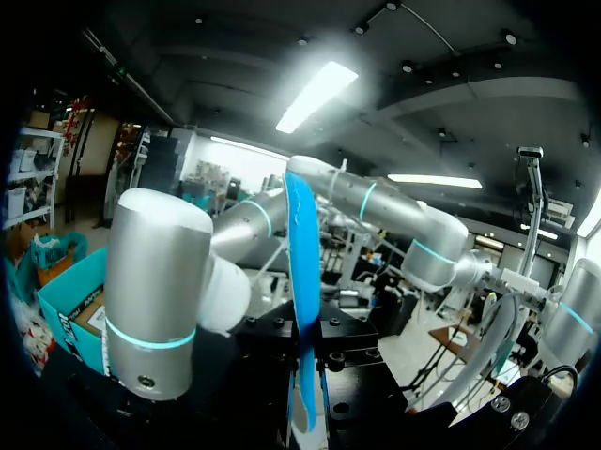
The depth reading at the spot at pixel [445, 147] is 2.63 meters.
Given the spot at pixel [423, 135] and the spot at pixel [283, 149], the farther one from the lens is the spot at pixel [283, 149].
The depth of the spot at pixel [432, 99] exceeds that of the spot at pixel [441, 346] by 0.54 meters.
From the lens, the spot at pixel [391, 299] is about 1.95 meters away.
